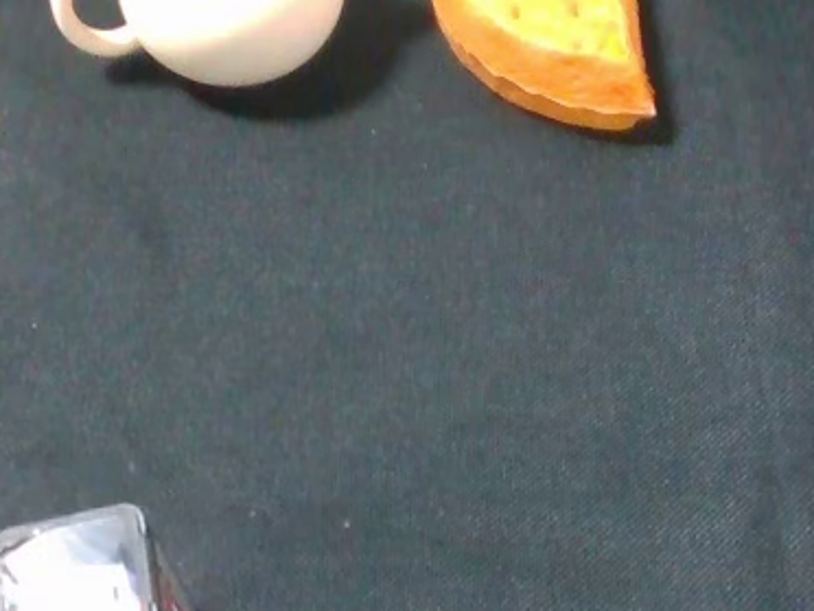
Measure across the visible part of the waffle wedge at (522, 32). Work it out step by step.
True size ≈ 7.7 cm
Opposite edges: (443, 32), (640, 32)
Size in pixels = 640 − 443 = 197 px
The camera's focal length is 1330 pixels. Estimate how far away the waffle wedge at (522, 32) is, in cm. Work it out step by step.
Depth = focal length × true size ÷ size in pixels = 1330 × 7.7 ÷ 197 = 52.0 cm
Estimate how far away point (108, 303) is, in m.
0.482
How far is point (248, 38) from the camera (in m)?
0.496
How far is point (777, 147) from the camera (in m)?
0.509
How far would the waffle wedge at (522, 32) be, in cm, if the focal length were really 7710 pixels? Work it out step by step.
Depth = focal length × true size ÷ size in pixels = 7710 × 7.7 ÷ 197 = 301.4 cm
